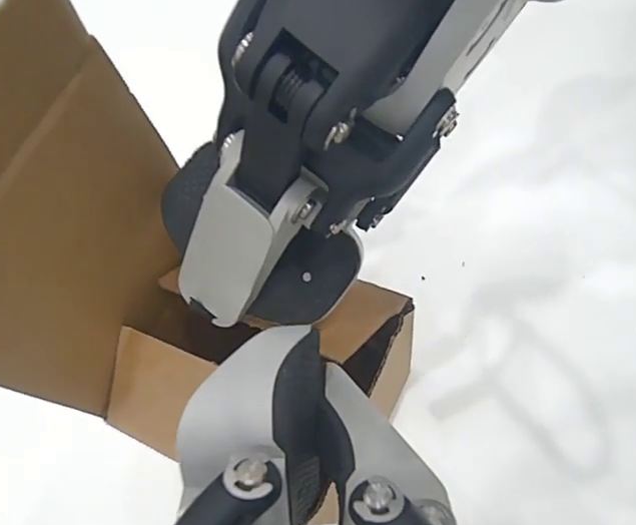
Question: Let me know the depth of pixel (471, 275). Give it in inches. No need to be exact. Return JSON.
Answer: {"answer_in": 10}

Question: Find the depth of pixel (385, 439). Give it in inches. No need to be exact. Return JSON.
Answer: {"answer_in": 4}

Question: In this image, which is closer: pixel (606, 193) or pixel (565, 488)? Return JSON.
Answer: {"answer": "pixel (565, 488)"}

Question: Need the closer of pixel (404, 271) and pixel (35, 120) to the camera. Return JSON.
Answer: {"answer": "pixel (35, 120)"}

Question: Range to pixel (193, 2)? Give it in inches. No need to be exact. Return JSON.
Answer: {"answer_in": 15}

